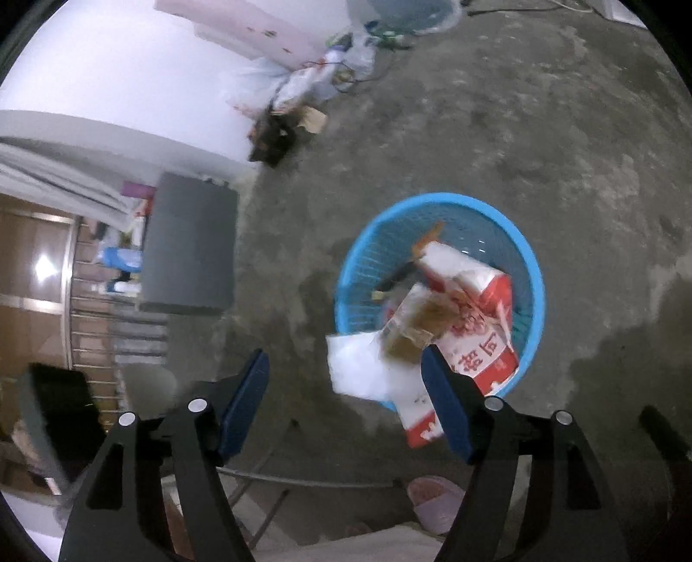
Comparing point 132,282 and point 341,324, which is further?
point 132,282

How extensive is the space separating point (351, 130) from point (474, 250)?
1.891ft

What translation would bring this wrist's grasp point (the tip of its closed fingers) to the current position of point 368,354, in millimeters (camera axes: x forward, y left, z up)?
(178, -30, -45)

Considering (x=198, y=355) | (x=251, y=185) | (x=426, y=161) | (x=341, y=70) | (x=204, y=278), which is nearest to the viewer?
(x=426, y=161)

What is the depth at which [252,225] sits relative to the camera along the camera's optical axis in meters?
1.002

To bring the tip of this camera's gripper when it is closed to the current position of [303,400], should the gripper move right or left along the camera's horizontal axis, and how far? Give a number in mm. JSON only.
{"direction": "left", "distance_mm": 111}

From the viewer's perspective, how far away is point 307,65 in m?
0.746

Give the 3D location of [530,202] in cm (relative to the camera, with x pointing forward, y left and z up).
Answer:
(36.4, -32.9, 14.6)

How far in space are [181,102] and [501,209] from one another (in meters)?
1.175

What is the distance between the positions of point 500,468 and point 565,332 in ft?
1.349

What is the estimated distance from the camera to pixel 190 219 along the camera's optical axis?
37.15 inches

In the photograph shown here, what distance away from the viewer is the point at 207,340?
1.246 metres

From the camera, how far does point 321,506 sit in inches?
24.15

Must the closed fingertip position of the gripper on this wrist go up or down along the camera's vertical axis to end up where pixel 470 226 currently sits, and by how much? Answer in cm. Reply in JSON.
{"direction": "up", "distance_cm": 10.4}

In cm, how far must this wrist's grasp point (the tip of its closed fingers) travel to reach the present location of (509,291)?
15.7

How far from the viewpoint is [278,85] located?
84.4cm

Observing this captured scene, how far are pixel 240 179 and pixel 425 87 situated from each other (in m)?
0.908

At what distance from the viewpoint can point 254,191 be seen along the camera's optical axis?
3.414 feet

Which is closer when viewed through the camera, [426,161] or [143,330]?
[426,161]

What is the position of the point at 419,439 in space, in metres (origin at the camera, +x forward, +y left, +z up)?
(0.224, -0.075, -0.151)

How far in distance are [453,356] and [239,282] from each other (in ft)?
3.088

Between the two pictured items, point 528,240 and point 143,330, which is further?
point 143,330

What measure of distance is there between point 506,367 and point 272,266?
78.0cm

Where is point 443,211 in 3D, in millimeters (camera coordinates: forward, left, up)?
(276, -113, 84)

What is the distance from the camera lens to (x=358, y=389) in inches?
11.84

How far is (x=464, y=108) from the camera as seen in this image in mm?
452

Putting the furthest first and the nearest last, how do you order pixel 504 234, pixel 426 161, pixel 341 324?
pixel 426 161, pixel 341 324, pixel 504 234
